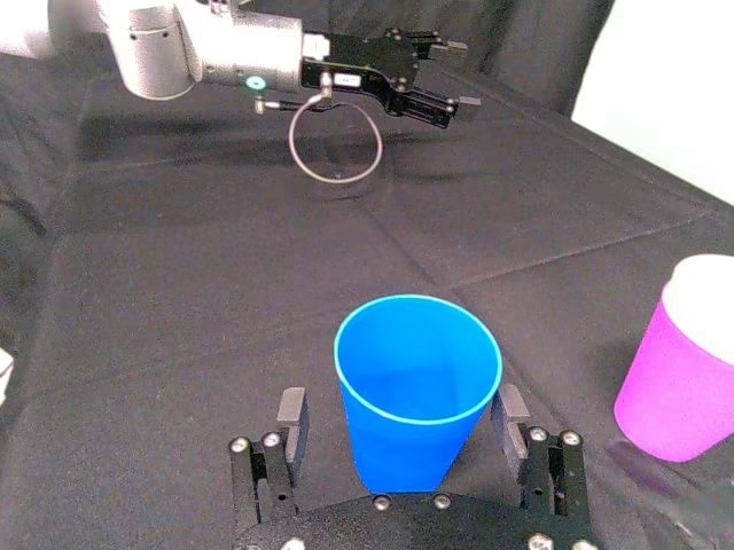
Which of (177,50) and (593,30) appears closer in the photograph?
(177,50)

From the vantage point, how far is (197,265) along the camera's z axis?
0.330 m

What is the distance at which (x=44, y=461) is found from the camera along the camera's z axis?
0.695 feet

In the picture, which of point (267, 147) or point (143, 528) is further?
point (267, 147)

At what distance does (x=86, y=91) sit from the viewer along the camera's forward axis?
1.926 ft

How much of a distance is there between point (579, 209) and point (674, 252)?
0.088 m

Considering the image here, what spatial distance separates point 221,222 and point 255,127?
20.4 cm

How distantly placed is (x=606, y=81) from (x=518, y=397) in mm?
889

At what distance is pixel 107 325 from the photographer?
0.916 ft

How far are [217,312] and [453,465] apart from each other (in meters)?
0.174

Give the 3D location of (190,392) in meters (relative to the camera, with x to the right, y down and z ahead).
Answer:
(-0.099, 0.060, 0.246)

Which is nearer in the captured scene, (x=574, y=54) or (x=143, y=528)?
(x=143, y=528)

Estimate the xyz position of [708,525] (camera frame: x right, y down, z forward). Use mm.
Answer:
(155, 112, 206)

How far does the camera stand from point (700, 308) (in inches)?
7.25

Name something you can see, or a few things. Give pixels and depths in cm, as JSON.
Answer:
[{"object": "blue cup", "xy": [420, 391], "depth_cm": 22.2}]

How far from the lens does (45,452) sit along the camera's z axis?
215mm

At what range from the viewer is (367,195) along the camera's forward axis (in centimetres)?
42.0

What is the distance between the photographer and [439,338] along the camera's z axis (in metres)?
0.202
